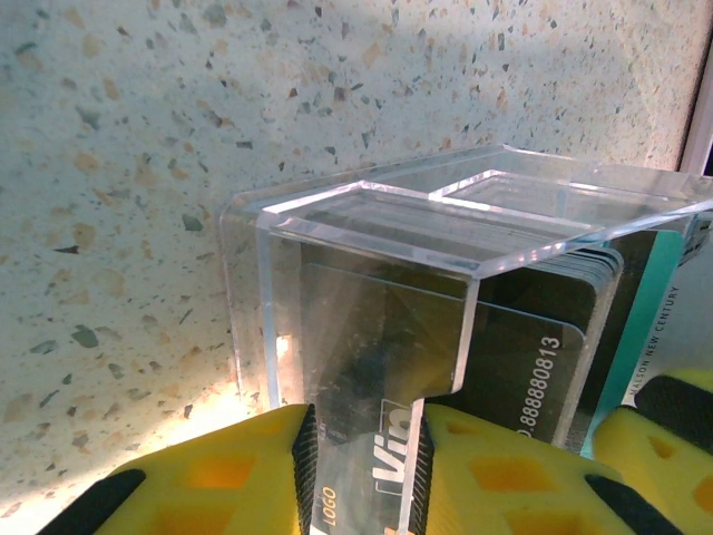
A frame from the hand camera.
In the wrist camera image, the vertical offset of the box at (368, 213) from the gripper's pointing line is 4.2 cm up.
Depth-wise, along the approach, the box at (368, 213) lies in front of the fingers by 1.9 cm.
